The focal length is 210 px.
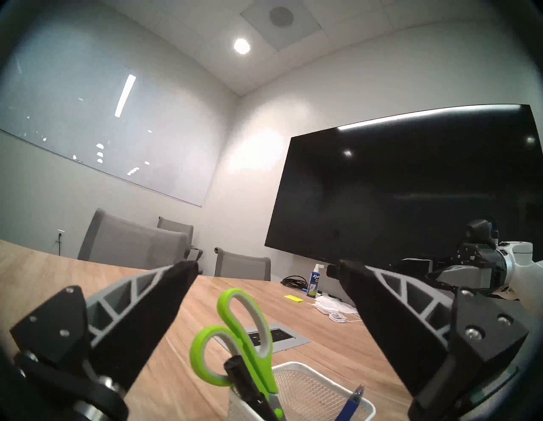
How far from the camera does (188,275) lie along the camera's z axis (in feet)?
0.319

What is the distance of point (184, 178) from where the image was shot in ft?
8.353

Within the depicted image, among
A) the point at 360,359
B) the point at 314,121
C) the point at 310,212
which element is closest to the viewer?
the point at 360,359

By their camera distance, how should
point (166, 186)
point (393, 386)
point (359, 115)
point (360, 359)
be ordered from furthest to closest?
point (166, 186), point (359, 115), point (360, 359), point (393, 386)

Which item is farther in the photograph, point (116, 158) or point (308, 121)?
point (116, 158)

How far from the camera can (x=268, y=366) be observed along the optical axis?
0.162 metres

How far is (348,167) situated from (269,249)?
35.60 inches

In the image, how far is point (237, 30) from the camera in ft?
6.422

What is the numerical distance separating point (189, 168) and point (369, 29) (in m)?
2.460

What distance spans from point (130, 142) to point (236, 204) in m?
1.361

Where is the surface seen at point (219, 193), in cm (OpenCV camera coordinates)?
(-63.8, -19.5, 256.1)

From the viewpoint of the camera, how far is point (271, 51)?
215.1 centimetres

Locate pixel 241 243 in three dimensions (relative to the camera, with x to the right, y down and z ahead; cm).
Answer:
(-27.4, 33.6, 200.0)

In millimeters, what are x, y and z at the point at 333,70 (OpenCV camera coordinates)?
(617, -1337, 1853)

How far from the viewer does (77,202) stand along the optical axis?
175.5 cm

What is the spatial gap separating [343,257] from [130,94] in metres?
2.655

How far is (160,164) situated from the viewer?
2330 millimetres

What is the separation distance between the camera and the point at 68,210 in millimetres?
1697

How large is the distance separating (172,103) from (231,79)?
0.913m

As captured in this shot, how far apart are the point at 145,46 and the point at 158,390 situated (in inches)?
124.06

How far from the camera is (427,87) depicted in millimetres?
1189

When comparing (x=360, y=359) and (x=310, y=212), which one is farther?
(x=310, y=212)

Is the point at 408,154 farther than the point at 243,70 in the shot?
No
